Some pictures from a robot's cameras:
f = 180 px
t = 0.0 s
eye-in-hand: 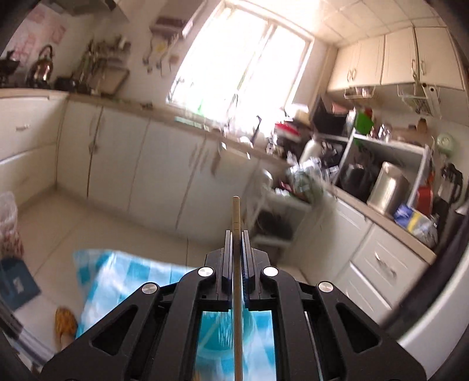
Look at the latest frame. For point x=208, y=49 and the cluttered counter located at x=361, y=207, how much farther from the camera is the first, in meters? 0.62 m
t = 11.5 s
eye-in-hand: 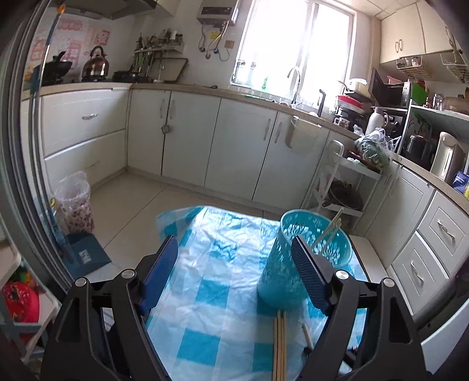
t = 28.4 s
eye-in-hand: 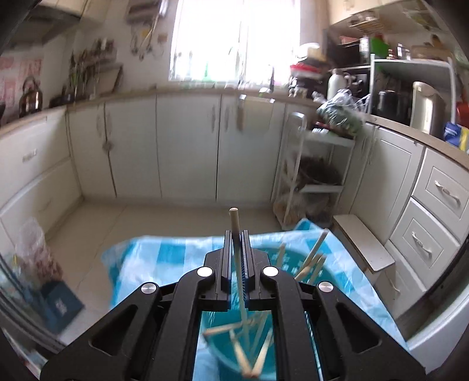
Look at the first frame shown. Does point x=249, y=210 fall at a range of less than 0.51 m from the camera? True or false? false
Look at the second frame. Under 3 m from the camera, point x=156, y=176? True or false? true
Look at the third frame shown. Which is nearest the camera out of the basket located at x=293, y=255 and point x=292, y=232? the basket located at x=293, y=255
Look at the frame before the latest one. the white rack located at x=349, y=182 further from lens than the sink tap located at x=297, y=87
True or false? false
